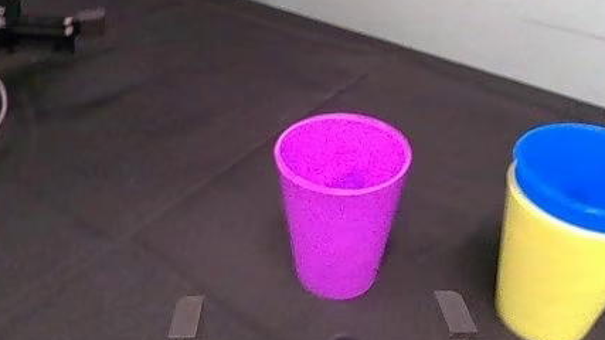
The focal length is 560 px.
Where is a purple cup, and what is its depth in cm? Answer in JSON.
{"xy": [342, 162], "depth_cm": 30.3}
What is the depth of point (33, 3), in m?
0.671
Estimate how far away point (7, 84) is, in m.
0.500
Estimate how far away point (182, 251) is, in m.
0.325
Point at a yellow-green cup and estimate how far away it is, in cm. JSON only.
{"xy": [563, 271], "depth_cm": 23.3}
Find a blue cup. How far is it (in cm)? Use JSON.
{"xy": [597, 179], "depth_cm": 26.1}
